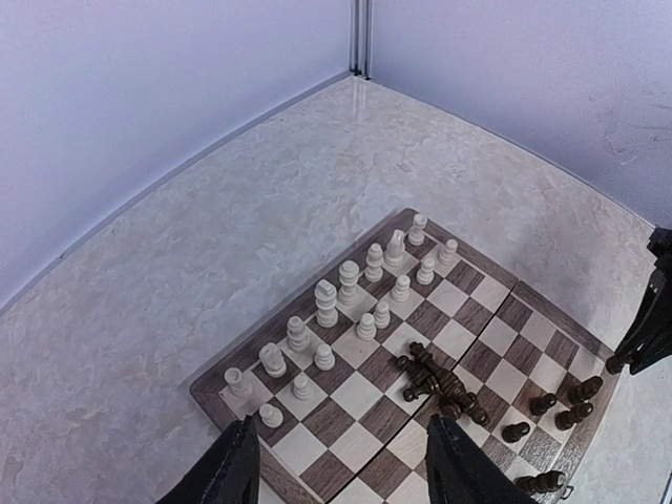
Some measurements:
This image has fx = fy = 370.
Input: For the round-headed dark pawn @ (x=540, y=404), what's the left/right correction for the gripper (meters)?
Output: From here, 0.163 meters to the right.
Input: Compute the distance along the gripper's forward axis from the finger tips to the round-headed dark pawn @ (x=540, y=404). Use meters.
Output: 0.109 meters or so.
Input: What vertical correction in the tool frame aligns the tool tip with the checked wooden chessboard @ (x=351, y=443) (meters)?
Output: You'd move 0.150 meters down.
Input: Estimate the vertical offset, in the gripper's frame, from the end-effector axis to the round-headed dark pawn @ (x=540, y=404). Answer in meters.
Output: Move the gripper 0.134 meters down.
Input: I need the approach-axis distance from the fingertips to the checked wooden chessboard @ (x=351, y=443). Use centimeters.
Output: About 10.1 centimeters, forward only.
